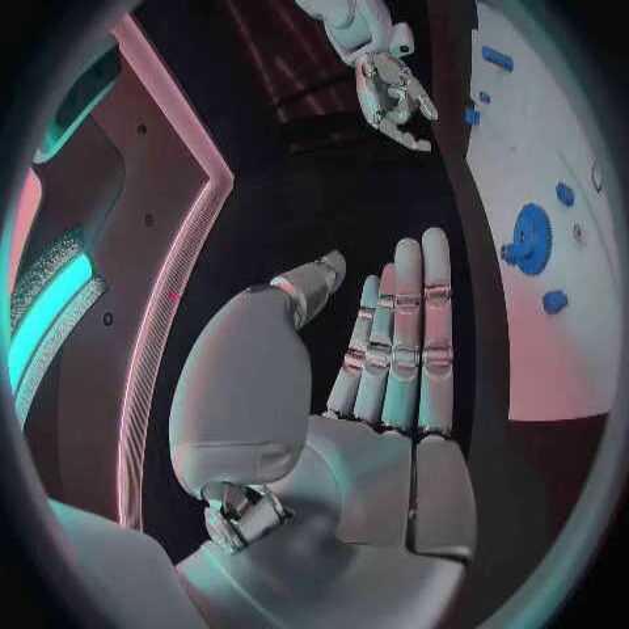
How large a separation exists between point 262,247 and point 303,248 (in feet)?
0.816

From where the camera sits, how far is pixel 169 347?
0.903m

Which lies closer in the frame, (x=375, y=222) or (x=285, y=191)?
(x=375, y=222)

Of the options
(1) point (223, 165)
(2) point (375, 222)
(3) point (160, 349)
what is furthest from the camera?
(1) point (223, 165)

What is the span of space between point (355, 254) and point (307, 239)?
244 millimetres

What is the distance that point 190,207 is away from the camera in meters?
1.012

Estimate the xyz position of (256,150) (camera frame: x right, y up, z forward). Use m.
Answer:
(-0.493, 1.066, 1.134)

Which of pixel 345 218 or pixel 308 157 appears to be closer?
pixel 345 218

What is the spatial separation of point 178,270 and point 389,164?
141.2 centimetres

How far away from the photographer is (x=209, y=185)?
110.0 cm

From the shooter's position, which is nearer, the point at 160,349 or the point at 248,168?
the point at 160,349

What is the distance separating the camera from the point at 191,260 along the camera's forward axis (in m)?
1.059

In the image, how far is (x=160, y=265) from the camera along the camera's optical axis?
883mm

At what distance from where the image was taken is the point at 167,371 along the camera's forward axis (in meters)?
0.847

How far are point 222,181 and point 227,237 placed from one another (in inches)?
21.90

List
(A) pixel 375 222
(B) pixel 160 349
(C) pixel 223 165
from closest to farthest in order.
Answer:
(A) pixel 375 222, (B) pixel 160 349, (C) pixel 223 165

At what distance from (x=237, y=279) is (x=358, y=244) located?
609 millimetres

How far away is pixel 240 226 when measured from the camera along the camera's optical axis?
1016mm

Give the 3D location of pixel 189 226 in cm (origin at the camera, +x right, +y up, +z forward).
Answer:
(-92.7, 51.7, 101.5)

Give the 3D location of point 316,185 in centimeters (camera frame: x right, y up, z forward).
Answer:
(-0.5, 58.1, 88.6)

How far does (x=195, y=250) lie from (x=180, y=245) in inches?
4.96

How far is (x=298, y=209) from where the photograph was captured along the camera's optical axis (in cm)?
86.7

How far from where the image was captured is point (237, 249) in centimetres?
93.7
